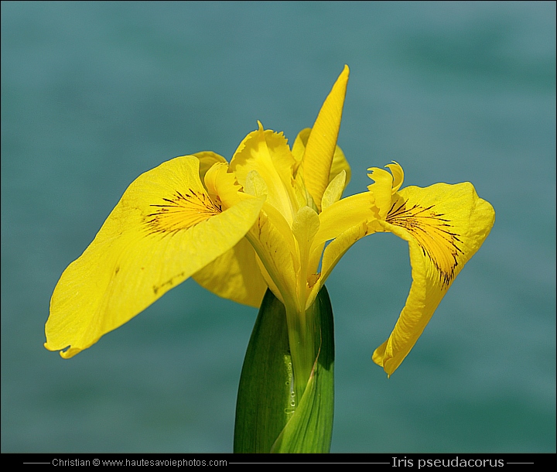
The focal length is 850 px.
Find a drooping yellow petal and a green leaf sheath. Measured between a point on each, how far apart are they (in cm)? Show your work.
Drooping yellow petal: pixel (144, 253), depth ≈ 15.6 cm
Green leaf sheath: pixel (277, 387), depth ≈ 17.5 cm
Offset in the image plane ≈ 3.7 cm
Depth offset = 17.5 - 15.6 = 1.9 cm
Distance = sqrt(offset in the image plane^2 + depth offset^2) = sqrt(3.7^2 + 1.9^2) = 4.2 cm
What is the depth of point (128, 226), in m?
0.167
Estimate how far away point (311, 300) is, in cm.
17.5
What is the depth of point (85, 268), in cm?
16.9
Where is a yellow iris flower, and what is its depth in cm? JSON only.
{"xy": [264, 237], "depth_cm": 16.8}
